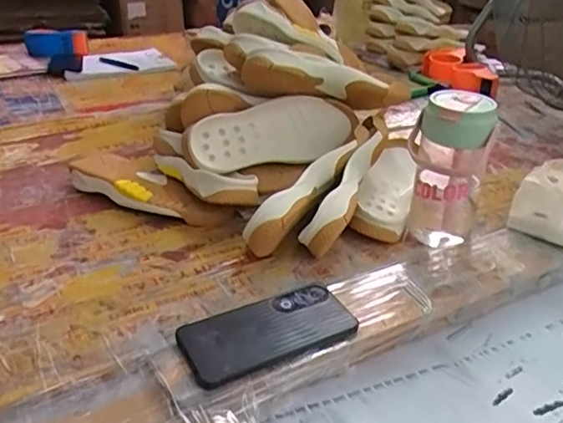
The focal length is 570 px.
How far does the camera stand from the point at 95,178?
31.54 inches

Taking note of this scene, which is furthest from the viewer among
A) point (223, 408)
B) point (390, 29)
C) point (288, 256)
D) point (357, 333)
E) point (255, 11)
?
point (390, 29)

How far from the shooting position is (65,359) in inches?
21.05

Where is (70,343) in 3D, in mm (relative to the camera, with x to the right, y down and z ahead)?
(-207, 129, 556)

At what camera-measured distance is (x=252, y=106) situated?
2.640 ft

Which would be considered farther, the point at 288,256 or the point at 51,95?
the point at 51,95

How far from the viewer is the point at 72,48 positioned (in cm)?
159.1

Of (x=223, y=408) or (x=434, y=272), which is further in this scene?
(x=434, y=272)

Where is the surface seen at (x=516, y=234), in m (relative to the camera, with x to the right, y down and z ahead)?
(0.301, 0.029, 0.722)

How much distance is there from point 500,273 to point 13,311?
21.43 inches

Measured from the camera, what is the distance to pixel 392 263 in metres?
0.679

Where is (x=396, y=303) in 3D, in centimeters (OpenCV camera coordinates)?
(12.2, 9.8, 60.2)

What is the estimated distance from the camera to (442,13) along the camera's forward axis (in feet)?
5.061

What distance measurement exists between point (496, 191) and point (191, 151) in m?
0.481

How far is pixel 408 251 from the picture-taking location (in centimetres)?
71.2

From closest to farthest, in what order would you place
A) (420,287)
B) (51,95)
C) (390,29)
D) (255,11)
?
(420,287), (255,11), (51,95), (390,29)

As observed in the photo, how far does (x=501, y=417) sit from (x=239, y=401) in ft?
0.847

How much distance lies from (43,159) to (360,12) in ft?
3.526

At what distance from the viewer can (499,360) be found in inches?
24.38

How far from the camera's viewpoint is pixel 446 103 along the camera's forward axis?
25.88 inches

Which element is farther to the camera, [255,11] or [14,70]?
[14,70]

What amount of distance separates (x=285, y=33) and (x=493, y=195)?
425mm

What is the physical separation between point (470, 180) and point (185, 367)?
390mm
